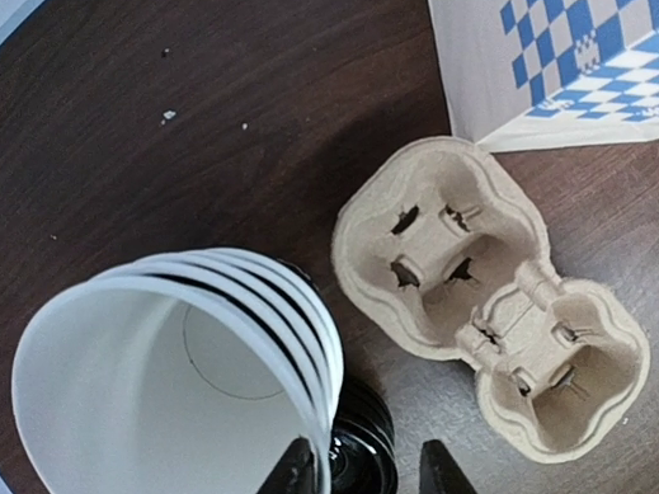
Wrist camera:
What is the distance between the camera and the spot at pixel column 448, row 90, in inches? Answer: Around 9.6in.
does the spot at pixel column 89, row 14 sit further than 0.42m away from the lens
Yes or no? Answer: No
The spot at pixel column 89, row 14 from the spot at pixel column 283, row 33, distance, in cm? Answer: About 16.4cm, straight-line.
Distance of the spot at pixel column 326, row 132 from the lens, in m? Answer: Maybe 0.257m.
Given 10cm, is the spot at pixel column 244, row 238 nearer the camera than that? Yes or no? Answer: No
